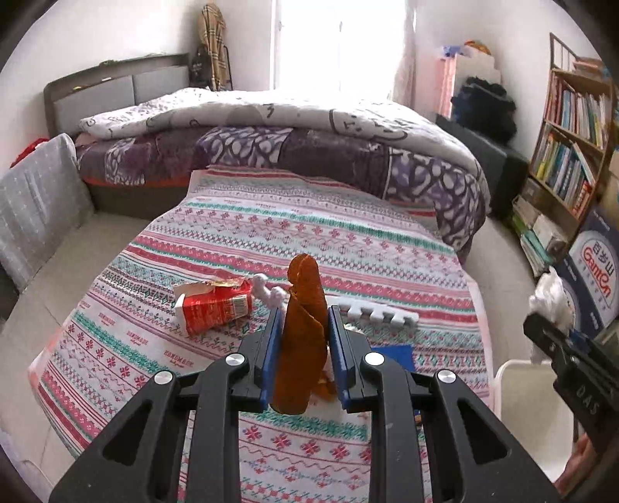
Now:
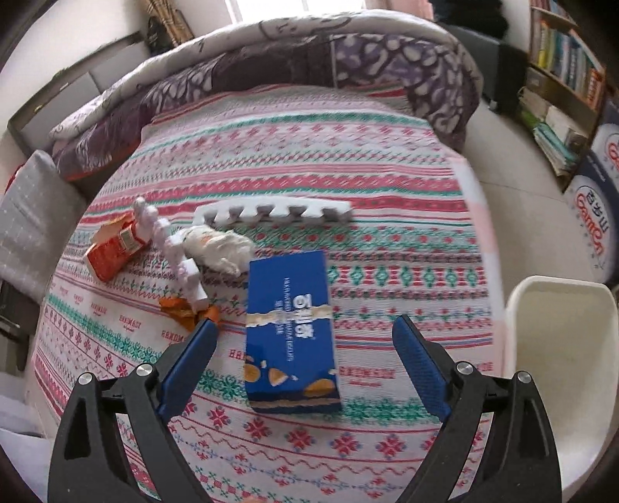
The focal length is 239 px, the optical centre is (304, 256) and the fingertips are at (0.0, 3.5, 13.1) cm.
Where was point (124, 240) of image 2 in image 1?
[236, 306]
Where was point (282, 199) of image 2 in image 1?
[373, 304]
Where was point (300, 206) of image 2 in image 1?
[389, 313]
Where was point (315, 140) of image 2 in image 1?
[385, 257]
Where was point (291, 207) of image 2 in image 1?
[384, 313]
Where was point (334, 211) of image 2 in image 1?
[409, 319]
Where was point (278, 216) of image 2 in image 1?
[376, 318]
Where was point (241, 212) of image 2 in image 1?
[349, 309]
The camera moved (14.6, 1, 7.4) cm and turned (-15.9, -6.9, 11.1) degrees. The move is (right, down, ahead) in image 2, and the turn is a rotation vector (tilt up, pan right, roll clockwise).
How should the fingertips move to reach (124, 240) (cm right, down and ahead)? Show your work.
Same point in image 1: (236, 306)
Lens distortion: too large to triangulate
Depth ≈ 19.5 cm
Right of the camera ≈ -18.6 cm
Down from the camera ≈ -1.7 cm
From the fingertips = (right, down, depth) - fingertips = (-18.6, -1.7, 19.5) - (0.0, 3.5, 13.1) = (-18.6, -5.2, 6.4) cm
Between the fingers? no
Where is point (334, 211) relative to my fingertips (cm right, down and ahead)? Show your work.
Same point in image 1: (409, 319)
Lens distortion: too large to triangulate
Depth ≈ 18.5 cm
Right of the camera = (x - centre x) × depth / focal length = (334 - 304) × 18.5 / 239 = 2.3 cm
Down from the camera = (y - centre y) × depth / focal length = (211 - 256) × 18.5 / 239 = -3.5 cm
From the fingertips = (right, down, depth) - fingertips = (2.3, -3.5, 18.5) - (0.0, 3.5, 13.1) = (2.3, -7.0, 5.4) cm
Between the fingers? no
